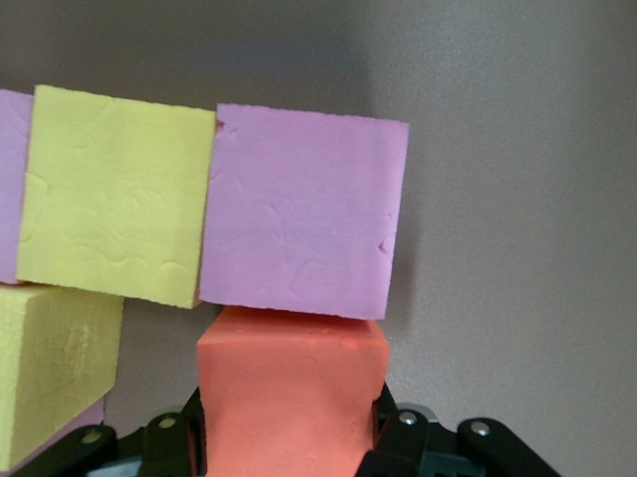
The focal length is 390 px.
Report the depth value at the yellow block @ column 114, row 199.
4.8 inches, roughly.
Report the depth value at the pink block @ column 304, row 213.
4.7 inches, roughly.
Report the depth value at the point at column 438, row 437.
4.3 inches, roughly.
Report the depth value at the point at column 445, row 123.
6.9 inches, roughly.
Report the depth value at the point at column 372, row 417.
4.9 inches, roughly.
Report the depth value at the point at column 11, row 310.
4.9 inches, roughly.
